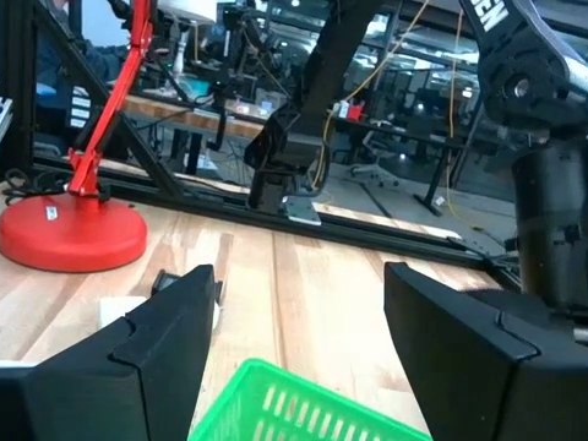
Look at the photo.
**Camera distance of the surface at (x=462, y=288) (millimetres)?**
around 566 millimetres

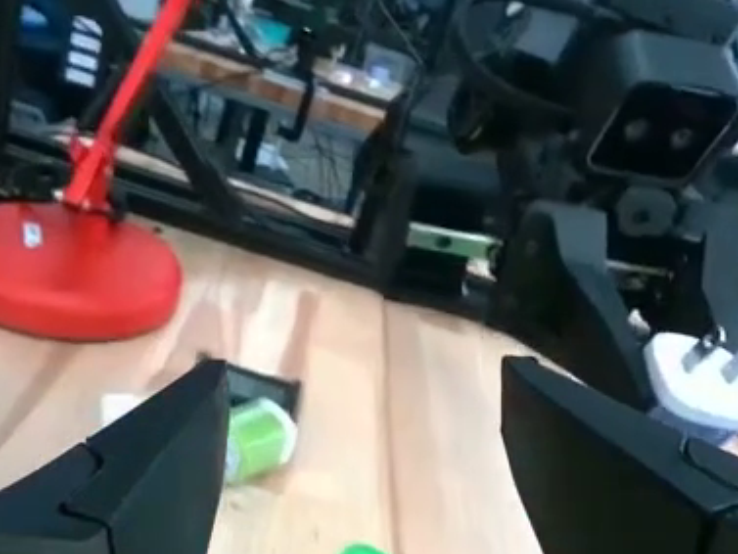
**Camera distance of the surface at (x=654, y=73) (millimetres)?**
around 241 millimetres

